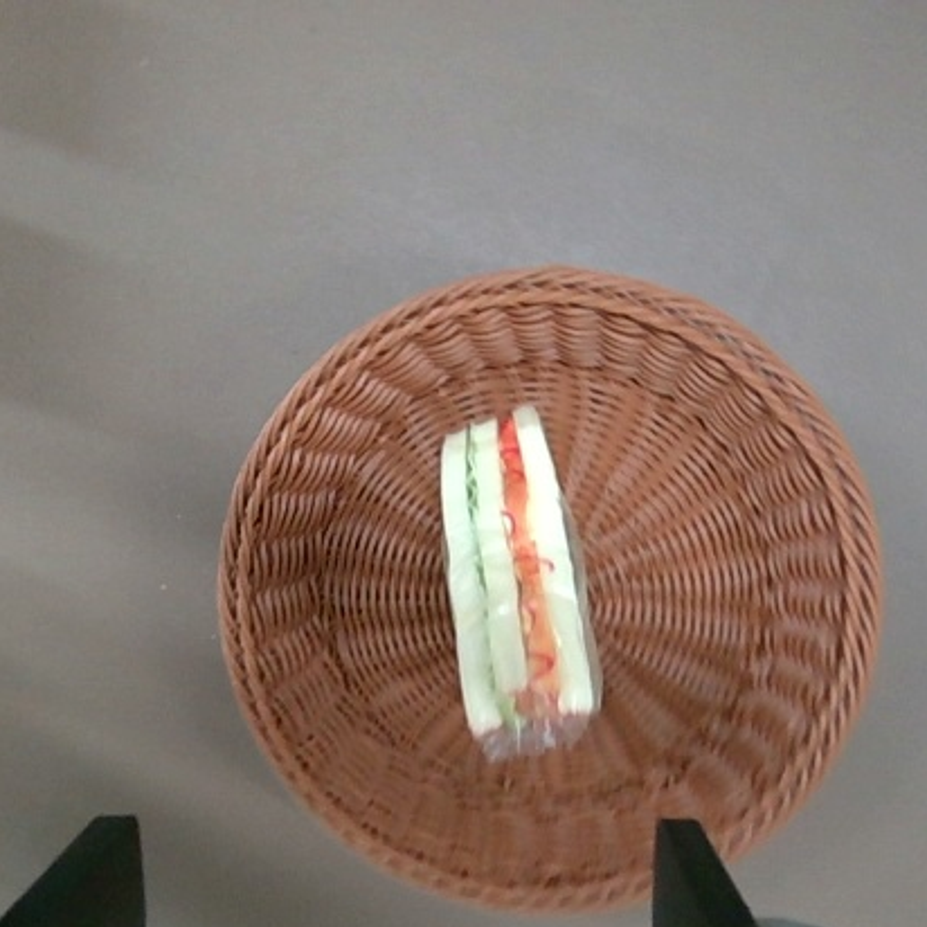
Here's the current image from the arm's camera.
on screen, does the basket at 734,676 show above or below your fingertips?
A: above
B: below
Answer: A
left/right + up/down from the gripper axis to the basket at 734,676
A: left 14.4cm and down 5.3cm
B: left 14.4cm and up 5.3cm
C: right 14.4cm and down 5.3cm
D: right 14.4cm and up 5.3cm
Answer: C
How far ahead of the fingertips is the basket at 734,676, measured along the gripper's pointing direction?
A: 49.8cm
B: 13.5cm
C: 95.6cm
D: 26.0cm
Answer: D
